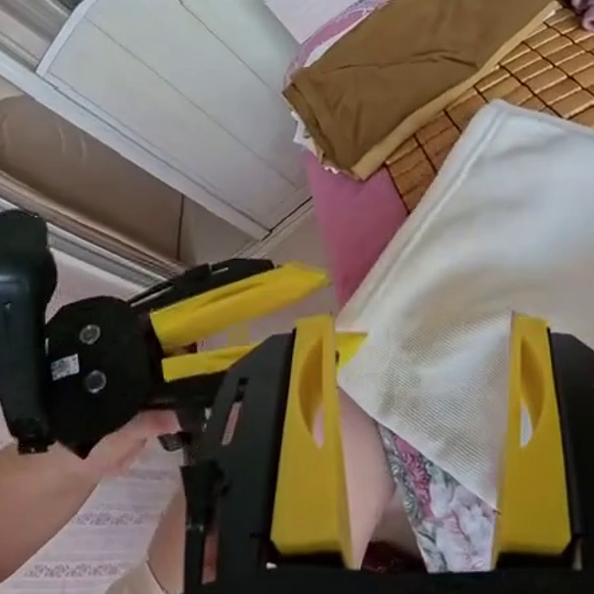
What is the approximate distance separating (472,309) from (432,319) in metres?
0.028

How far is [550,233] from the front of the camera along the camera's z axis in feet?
0.617

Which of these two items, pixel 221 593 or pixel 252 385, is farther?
pixel 252 385

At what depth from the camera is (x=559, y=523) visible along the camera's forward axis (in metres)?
0.047

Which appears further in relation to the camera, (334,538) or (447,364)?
(447,364)

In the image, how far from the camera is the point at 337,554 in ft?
0.190

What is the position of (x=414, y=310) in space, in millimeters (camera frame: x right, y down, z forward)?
(75, 8, 233)

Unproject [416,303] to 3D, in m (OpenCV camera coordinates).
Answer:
(0.076, 0.004, 0.234)

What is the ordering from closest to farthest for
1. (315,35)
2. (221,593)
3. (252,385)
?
(221,593)
(252,385)
(315,35)

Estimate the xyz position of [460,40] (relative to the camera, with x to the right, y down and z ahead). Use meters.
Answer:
(0.146, -0.268, 0.311)

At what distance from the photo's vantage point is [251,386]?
0.096m

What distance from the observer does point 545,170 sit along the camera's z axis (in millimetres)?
203

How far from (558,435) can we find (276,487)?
6.0 centimetres

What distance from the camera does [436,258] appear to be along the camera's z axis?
235 mm

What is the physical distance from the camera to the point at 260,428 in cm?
8.4

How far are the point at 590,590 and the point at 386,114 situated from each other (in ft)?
1.256

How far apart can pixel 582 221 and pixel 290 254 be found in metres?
1.194

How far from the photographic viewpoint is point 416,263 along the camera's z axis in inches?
9.60

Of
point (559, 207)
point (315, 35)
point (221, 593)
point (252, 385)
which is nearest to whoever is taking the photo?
point (221, 593)

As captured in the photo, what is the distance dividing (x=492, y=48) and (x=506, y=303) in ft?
0.913

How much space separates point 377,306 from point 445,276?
0.170 feet

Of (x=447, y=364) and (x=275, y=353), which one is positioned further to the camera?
(x=447, y=364)

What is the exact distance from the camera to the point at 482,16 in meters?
0.301
